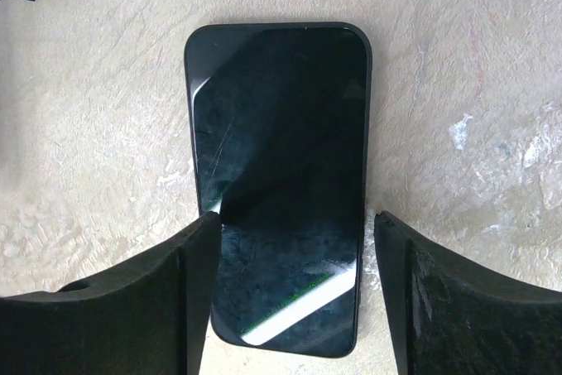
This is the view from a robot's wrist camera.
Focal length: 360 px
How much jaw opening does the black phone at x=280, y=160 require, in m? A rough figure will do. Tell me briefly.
The span of the black phone at x=280, y=160 from edge to edge is 0.07 m.

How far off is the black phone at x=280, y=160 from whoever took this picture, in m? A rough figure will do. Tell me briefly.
The depth of the black phone at x=280, y=160 is 0.14 m.

